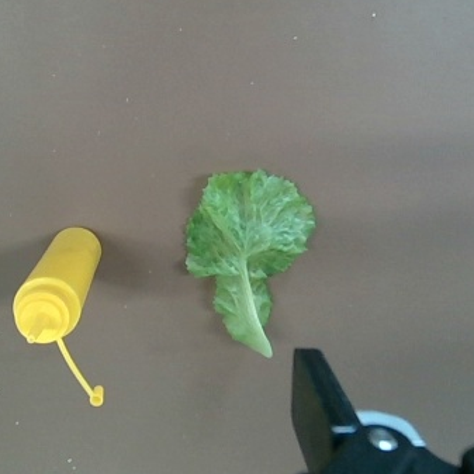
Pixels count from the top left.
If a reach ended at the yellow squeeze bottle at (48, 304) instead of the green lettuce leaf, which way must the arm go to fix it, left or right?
right
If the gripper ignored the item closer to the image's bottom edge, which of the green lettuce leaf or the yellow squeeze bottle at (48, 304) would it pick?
the green lettuce leaf
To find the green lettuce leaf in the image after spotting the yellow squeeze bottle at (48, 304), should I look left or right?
right
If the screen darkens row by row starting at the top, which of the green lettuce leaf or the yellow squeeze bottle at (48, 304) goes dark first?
the green lettuce leaf
